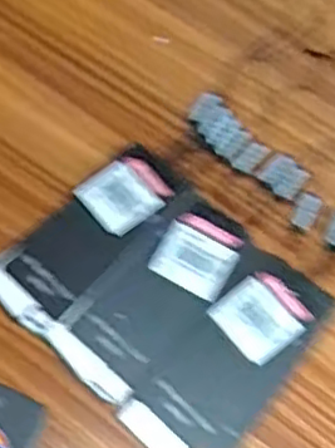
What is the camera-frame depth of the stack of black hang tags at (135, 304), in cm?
40.7
